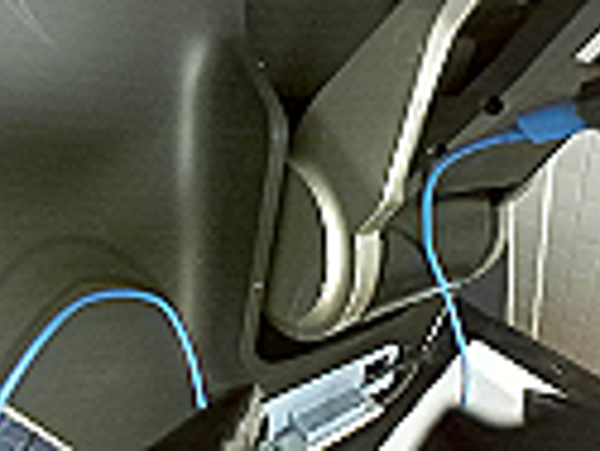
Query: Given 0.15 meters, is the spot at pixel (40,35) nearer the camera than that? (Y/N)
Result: N
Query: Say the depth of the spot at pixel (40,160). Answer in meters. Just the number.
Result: 0.204
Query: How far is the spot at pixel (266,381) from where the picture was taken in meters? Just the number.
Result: 0.338
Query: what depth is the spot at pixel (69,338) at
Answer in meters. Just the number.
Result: 0.228
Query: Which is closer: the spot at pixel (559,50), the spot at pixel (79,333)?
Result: spot at pixel (559,50)
